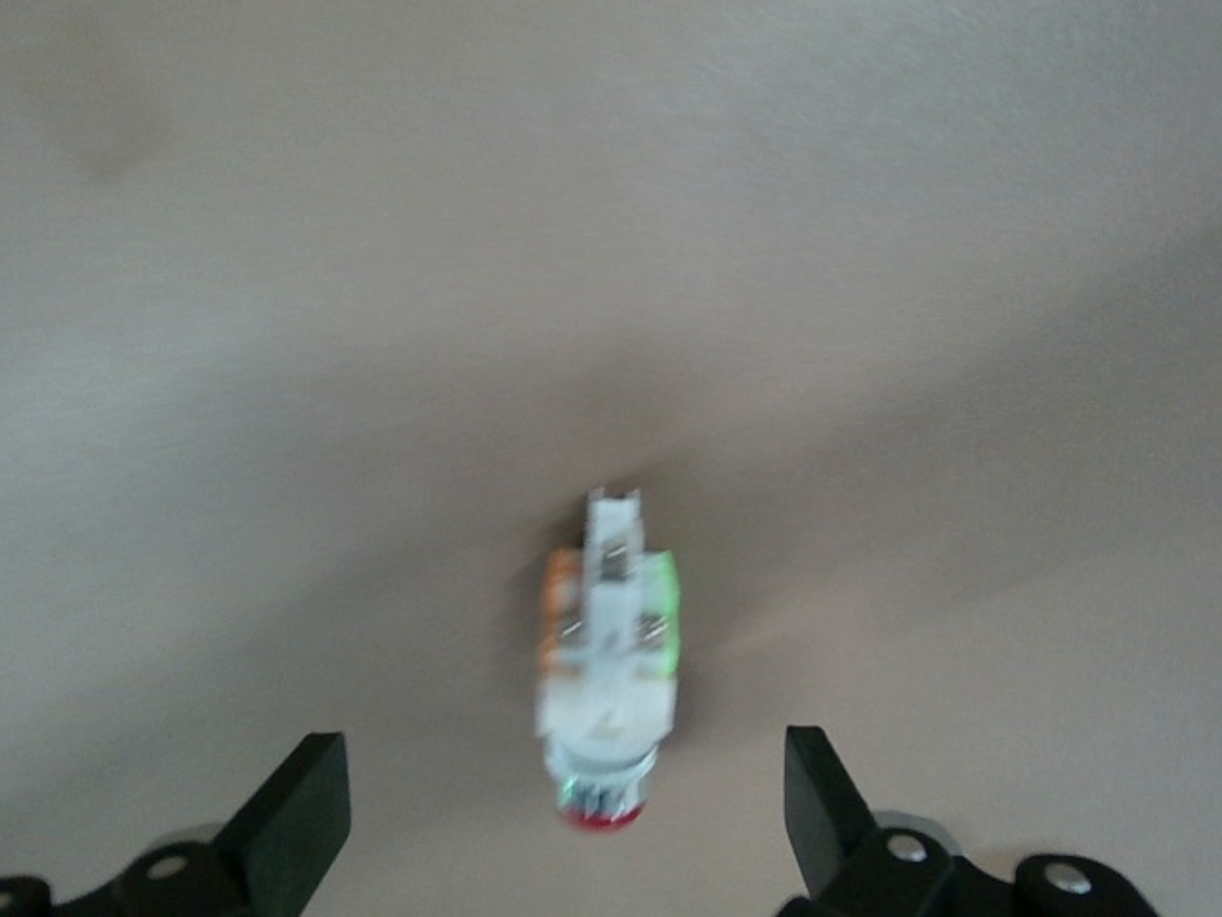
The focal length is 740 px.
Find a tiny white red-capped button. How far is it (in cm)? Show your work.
Location: (606, 671)
Edge pixels: (600, 826), (616, 498)
Span in the image = √((616 − 600)² + (826 − 498)²) = 328 px
Physical span ≈ 8.3 cm
Depth = focal length × physical span ÷ span in the image = 740 × 8.3 ÷ 328 = 18.7 cm
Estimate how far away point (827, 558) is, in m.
0.196
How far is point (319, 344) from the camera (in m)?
0.176
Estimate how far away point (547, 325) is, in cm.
17.6
